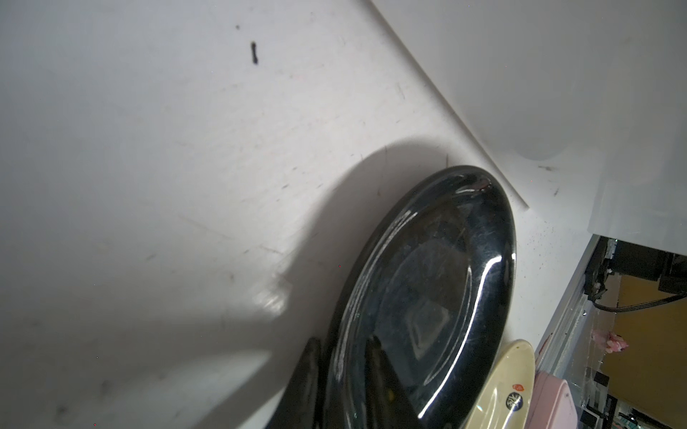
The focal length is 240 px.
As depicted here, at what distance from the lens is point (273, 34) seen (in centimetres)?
6.8

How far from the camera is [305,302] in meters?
0.090

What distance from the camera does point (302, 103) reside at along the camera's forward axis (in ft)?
0.248

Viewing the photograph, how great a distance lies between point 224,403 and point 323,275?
0.160 feet

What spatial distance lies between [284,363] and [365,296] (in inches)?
1.50

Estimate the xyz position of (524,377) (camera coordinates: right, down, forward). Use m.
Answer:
(0.175, 0.151, 0.231)

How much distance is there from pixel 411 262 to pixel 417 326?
3.7 cm

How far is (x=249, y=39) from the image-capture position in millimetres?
65

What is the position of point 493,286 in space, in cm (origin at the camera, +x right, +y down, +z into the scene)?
(9.7, 4.7, 15.4)

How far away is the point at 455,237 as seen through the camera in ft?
0.430

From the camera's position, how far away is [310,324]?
9.3cm

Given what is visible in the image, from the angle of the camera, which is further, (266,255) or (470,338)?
(470,338)

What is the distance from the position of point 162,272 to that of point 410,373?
0.409ft

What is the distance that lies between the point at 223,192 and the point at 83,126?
3.0cm

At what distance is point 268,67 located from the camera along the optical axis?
6.9 cm

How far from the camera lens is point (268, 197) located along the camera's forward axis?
7.5cm

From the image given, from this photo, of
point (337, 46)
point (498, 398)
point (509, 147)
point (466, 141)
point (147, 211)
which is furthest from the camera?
point (498, 398)

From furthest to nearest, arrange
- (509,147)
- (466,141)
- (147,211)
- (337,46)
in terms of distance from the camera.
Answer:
1. (466,141)
2. (509,147)
3. (337,46)
4. (147,211)

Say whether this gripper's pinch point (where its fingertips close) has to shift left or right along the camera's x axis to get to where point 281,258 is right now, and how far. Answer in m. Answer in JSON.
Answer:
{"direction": "left", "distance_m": 0.020}

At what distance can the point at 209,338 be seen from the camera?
7.2 cm

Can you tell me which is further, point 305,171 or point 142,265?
point 305,171

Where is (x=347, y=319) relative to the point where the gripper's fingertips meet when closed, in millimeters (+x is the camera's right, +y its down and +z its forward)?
(3, -14, -7)

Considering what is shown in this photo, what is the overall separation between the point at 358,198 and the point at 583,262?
48.8 cm

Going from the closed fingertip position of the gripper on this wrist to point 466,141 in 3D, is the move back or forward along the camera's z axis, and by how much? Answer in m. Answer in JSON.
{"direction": "forward", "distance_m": 0.039}

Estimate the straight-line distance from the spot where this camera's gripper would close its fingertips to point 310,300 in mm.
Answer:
22

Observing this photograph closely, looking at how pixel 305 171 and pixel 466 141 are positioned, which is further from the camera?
pixel 466 141

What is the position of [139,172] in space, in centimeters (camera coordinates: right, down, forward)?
(-4.8, -0.8, 5.7)
